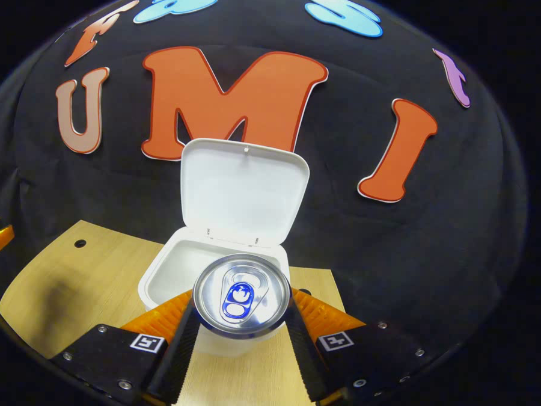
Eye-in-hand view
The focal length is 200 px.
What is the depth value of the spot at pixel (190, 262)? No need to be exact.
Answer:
Approximately 352 mm.
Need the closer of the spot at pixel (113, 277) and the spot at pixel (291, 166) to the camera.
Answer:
It looks like the spot at pixel (291, 166) is nearer.
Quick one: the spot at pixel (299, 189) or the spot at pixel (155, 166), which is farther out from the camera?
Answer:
The spot at pixel (155, 166) is farther.
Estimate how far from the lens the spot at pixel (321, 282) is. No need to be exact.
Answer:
It's about 610 mm away.
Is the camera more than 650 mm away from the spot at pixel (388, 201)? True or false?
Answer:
false
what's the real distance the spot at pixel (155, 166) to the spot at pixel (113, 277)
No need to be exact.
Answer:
About 408 mm apart.
